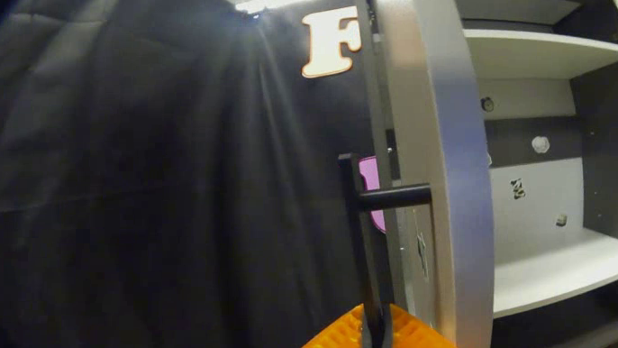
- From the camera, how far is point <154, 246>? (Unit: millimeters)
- Roughly 561 mm.
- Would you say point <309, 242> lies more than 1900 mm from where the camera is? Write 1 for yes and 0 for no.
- 0
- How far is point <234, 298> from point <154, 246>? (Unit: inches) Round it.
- Roughly 11 in.
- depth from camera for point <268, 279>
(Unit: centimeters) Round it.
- Roughly 76 cm.
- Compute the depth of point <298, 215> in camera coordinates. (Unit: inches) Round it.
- Roughly 31 in.
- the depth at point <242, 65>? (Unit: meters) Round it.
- Roughly 0.82 m.
